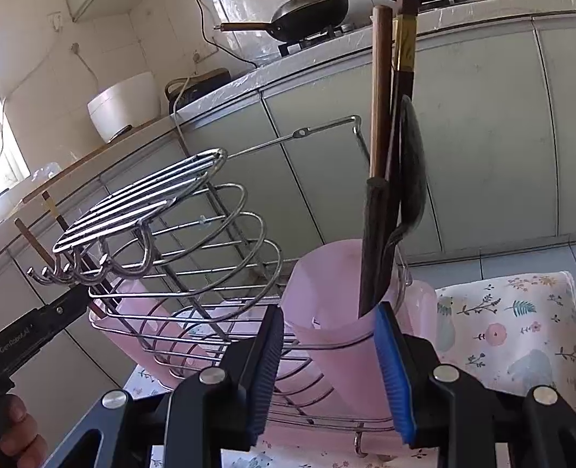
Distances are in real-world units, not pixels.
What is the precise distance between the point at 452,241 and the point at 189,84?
1.116 metres

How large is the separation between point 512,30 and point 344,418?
85.8cm

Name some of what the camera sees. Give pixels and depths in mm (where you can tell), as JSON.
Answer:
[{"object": "dark spoon", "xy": [411, 165], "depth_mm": 111}, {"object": "wire rack", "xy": [181, 241]}, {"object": "pink cup", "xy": [333, 322]}]

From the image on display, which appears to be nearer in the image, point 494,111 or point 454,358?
point 454,358

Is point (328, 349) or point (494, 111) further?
point (494, 111)

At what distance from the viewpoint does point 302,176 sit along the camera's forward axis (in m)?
1.045

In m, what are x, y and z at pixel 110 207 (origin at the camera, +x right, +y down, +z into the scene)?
(-0.107, -0.015, 0.181)

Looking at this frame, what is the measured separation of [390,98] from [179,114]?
1.108 metres

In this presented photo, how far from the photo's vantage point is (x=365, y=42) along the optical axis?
722 mm

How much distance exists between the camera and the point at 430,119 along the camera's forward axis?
2.561 feet

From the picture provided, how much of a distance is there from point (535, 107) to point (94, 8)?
1909 mm

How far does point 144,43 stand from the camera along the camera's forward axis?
1.578 m

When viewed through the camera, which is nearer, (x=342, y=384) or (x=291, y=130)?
(x=342, y=384)

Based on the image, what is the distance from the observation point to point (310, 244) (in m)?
1.202

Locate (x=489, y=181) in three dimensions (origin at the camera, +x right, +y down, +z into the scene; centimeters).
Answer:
(55.8, -14.8, 80.5)

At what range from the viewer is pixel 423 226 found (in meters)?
0.980

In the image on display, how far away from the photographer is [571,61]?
1.681 feet

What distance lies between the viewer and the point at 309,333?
0.142m
